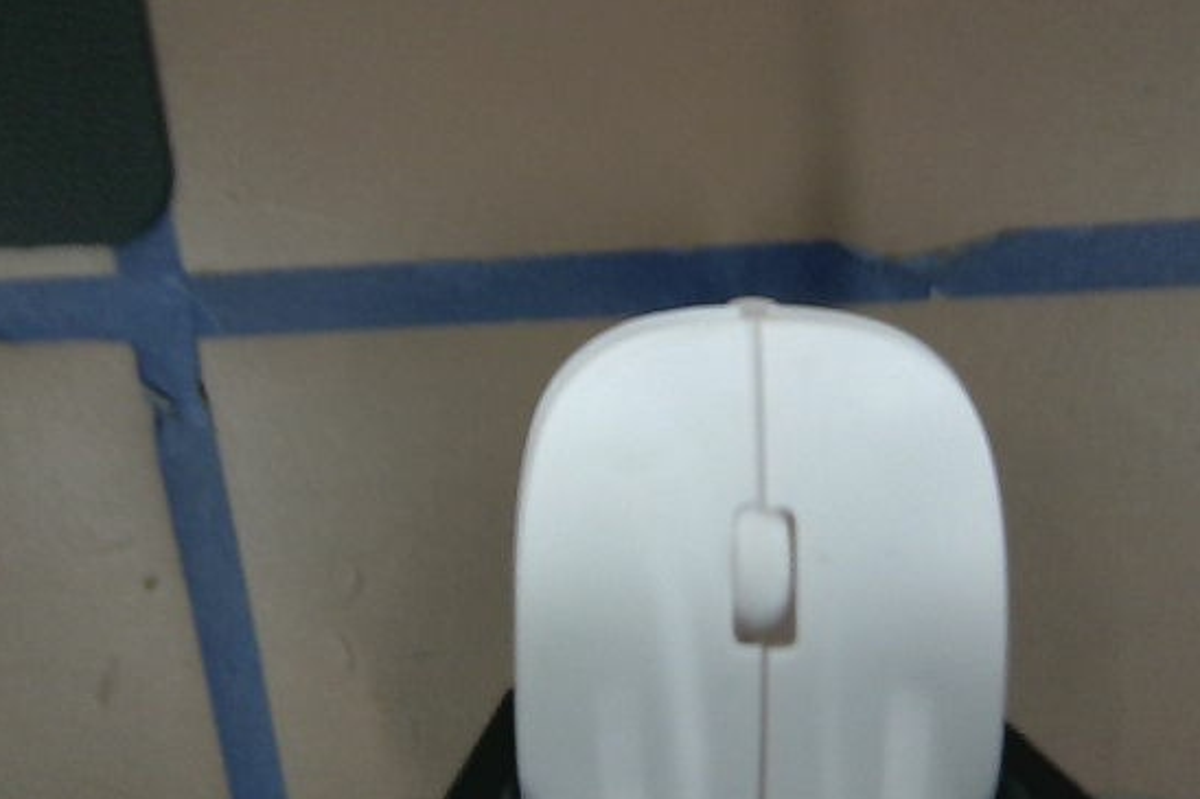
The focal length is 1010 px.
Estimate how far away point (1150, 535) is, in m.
0.160
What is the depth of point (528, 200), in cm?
14.6
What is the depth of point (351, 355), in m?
0.154
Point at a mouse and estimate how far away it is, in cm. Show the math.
Location: (760, 557)
Opposite edges: (515, 593), (1006, 593)
Span in the image = 1006 − 515 = 491 px
Real span ≈ 5.5 cm
Depth = focal length × real span / span in the image = 1010 × 5.5 / 491 = 11.3 cm
